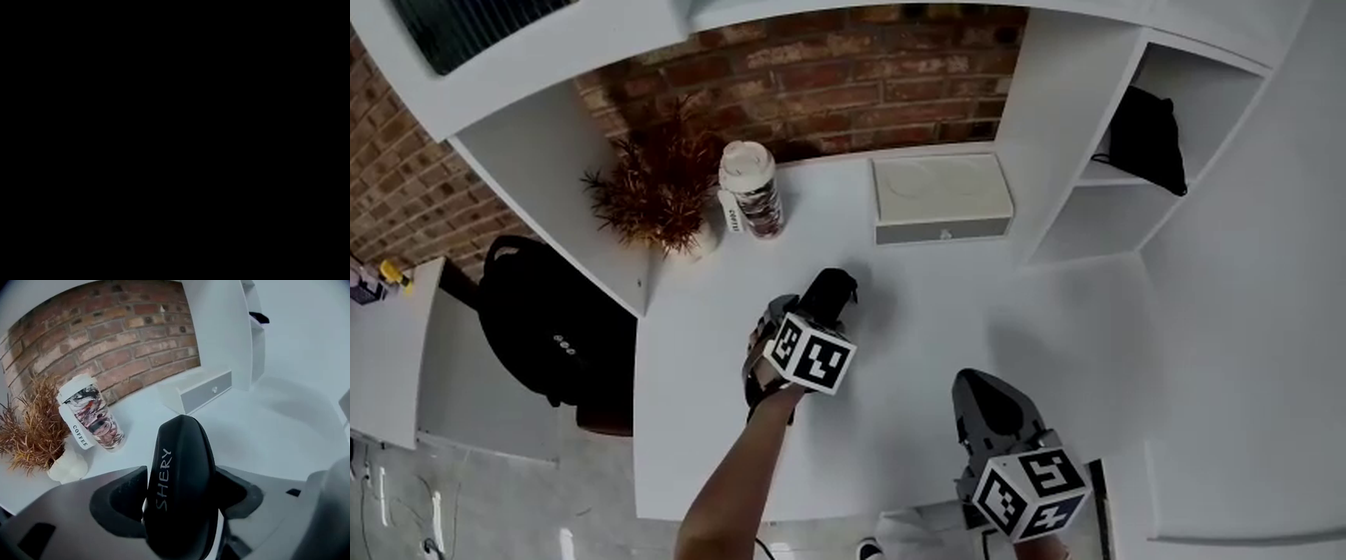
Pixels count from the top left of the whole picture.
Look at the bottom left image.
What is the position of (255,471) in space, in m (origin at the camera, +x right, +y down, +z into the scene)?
(0.125, 0.080, 0.113)

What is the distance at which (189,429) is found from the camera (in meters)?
0.103

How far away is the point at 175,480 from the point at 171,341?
0.503m

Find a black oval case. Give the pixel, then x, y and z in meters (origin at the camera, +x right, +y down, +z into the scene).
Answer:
(181,487), at (0.005, 0.059, 0.074)

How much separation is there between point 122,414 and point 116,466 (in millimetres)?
160

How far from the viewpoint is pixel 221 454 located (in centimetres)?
15.4

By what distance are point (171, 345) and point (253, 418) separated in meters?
0.434

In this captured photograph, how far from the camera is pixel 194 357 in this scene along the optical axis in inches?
18.50

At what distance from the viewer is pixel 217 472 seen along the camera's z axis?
0.289 ft

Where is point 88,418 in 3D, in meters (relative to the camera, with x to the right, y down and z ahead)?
(-0.168, -0.004, 0.153)

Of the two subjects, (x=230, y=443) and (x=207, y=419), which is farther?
(x=207, y=419)

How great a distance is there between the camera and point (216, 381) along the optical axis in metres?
0.268

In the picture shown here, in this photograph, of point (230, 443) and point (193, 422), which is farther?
point (230, 443)

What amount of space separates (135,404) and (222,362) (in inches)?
13.92

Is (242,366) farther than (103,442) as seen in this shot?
Yes

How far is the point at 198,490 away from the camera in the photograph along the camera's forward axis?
0.076 m

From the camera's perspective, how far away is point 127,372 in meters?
0.317

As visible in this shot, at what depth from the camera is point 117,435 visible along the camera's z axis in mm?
212
